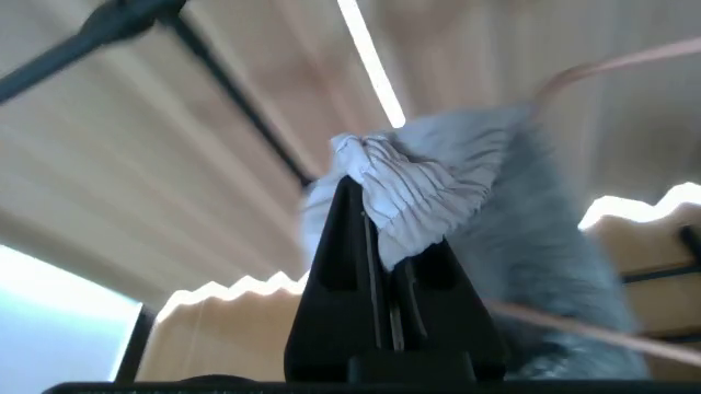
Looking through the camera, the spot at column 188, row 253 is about 1.3 m away.
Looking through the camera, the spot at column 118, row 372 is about 1.4 m away.
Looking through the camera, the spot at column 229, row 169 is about 0.9 m away.
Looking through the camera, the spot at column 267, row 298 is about 1.5 m away.
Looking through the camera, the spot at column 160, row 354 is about 1.5 m away.
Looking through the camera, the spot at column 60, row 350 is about 1.3 m away.
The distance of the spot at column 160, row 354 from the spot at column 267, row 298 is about 0.6 m.
